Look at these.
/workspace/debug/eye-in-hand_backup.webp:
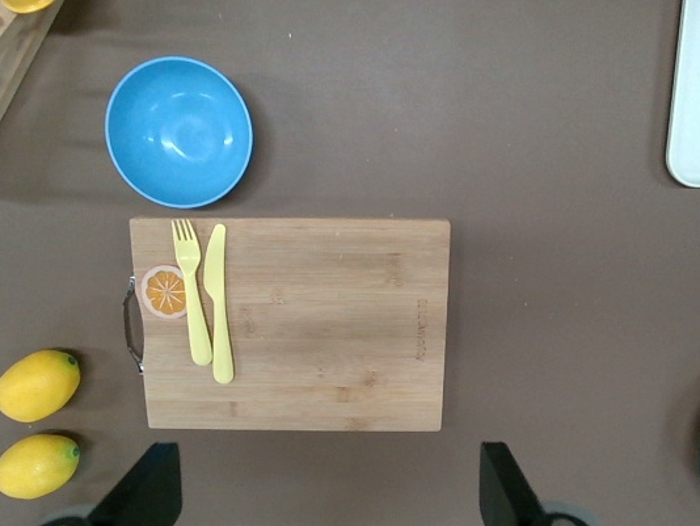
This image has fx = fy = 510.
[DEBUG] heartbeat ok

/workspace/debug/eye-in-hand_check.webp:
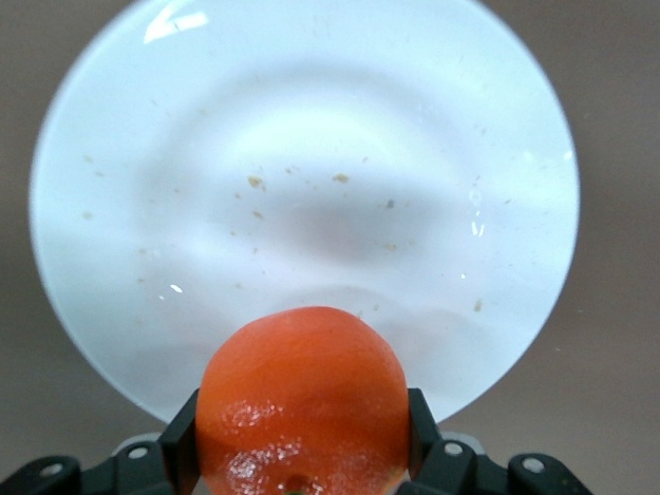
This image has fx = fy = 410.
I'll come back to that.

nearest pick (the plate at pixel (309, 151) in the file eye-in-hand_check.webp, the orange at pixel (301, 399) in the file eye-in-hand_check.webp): orange
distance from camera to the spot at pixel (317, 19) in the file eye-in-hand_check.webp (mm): 144
